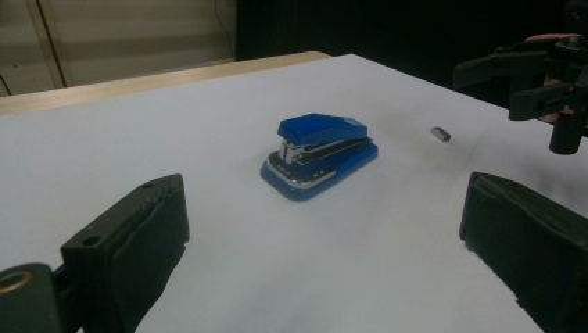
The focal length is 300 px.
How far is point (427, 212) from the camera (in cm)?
27.5
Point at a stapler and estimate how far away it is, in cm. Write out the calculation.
Location: (327, 147)
Edge pixels: (265, 179), (355, 122)
Size in pixels = √((355 − 265)² + (179 − 122)²) = 107 px
Actual size ≈ 10.5 cm
Distance = focal length × actual size ÷ size in pixels = 300 × 10.5 ÷ 107 = 29.4 cm
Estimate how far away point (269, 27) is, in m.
1.254
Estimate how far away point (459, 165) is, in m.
0.351
